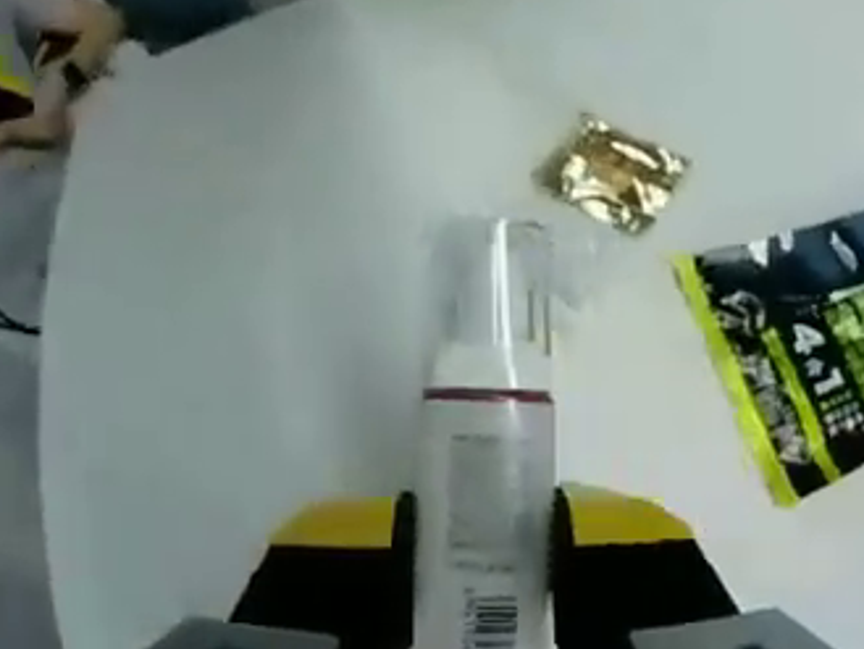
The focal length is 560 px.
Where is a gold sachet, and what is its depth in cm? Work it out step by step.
Position in the image: (610, 172)
Edges: (557, 147), (668, 202)
Apparent size = sqrt((668 - 557)^2 + (202 - 147)^2) = 124 px
True size ≈ 6.6 cm
Depth = focal length * true size / apparent size = 560 * 6.6 / 124 = 29.8 cm
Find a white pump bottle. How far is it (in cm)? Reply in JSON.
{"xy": [481, 521], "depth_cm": 10.0}
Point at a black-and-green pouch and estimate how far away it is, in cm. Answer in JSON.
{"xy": [839, 345], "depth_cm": 21.0}
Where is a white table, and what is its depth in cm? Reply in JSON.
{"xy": [261, 298], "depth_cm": 24.7}
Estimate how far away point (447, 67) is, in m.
0.35
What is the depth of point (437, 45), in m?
0.36
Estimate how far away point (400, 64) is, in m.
0.35
